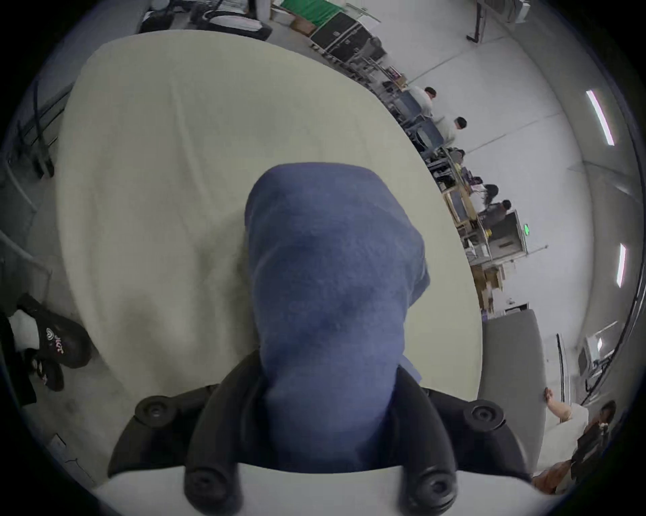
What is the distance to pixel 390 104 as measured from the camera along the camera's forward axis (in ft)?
7.914

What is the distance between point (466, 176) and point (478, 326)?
2820mm

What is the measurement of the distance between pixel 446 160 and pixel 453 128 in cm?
79.1

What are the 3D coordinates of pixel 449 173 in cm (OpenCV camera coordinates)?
(282.9, -191.2, 340.5)

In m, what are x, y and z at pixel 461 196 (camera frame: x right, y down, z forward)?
(1.949, -0.882, 2.153)

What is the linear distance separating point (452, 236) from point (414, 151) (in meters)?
0.572

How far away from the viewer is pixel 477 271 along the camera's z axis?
4.705 m

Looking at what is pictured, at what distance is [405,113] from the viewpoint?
229.5 centimetres

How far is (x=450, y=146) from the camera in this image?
155.39 inches

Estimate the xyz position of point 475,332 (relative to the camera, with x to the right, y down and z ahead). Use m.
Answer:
(0.843, 0.408, 0.792)

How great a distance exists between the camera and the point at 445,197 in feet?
7.677

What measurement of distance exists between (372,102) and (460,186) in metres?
2.167

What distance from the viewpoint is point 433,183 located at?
97.5 cm

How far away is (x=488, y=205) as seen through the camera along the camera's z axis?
2.037 meters

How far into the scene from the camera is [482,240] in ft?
8.258

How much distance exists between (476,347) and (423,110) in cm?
316.3

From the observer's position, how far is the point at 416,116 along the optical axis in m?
2.227
